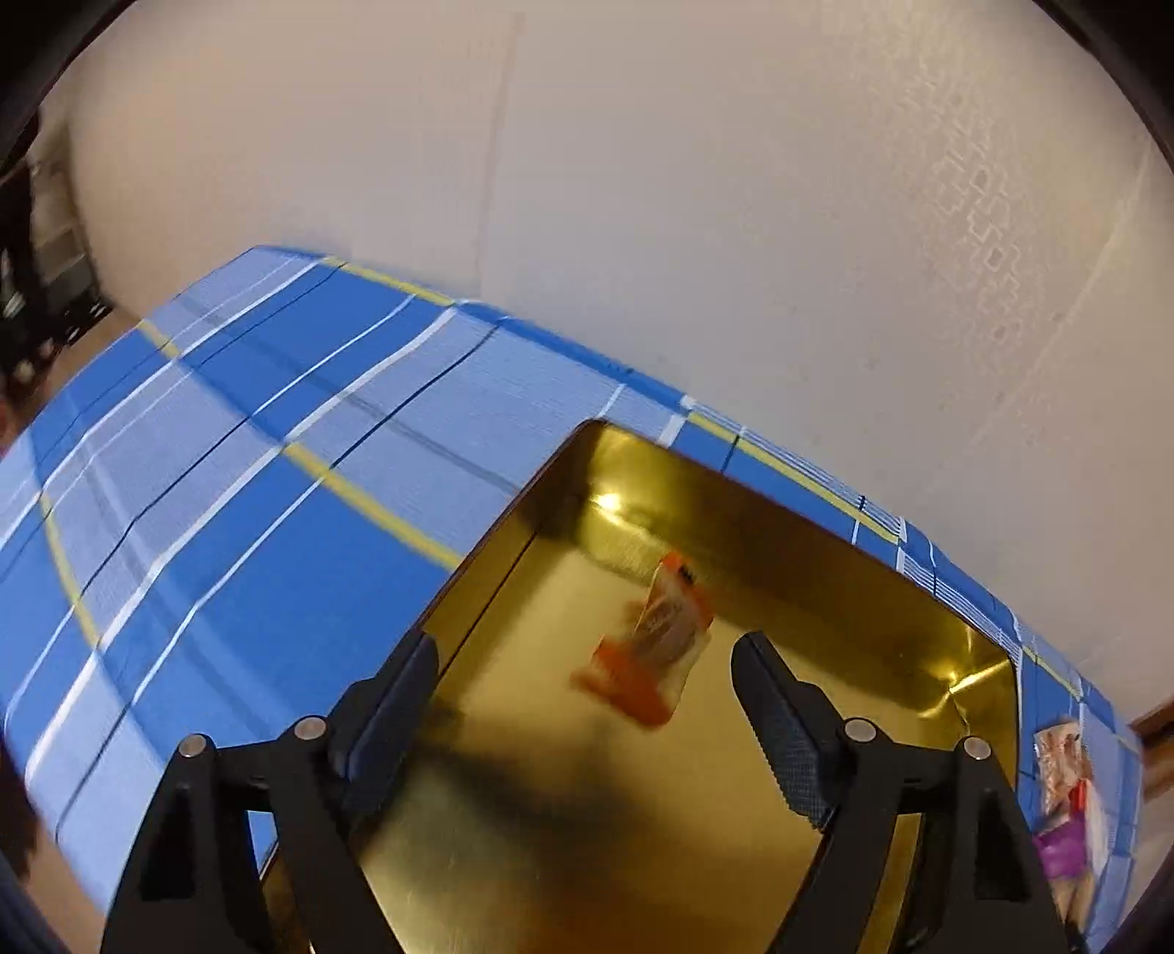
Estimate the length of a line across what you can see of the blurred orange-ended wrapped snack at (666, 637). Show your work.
True size ~ 5.8 cm
Endpoints: (612, 708), (702, 592)
Size in the image = sqrt((702 - 612)**2 + (708 - 592)**2) = 147 px
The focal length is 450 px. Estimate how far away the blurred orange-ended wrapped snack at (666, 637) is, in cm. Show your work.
Depth = focal length * true size / size in the image = 450 * 5.8 / 147 = 17.8 cm
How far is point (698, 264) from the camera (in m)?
0.25
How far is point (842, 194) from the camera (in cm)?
17.4
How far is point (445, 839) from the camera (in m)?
0.12
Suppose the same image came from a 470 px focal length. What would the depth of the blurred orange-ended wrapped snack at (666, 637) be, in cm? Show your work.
Depth = focal length * true size / size in the image = 470 * 5.8 / 147 = 18.5 cm
